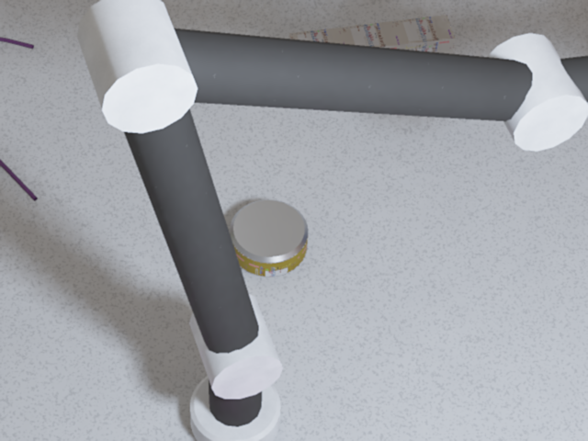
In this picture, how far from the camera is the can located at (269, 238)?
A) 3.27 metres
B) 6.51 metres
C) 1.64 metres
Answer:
C) 1.64 metres
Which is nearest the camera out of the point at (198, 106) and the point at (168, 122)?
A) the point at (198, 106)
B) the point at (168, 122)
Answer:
B) the point at (168, 122)
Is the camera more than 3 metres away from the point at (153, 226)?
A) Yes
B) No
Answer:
B) No
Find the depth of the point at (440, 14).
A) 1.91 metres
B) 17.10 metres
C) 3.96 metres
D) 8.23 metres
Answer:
A) 1.91 metres
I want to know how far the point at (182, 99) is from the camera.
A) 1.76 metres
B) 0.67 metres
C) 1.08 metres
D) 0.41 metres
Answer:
C) 1.08 metres
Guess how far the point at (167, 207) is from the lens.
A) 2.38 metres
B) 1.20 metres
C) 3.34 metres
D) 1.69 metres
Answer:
B) 1.20 metres
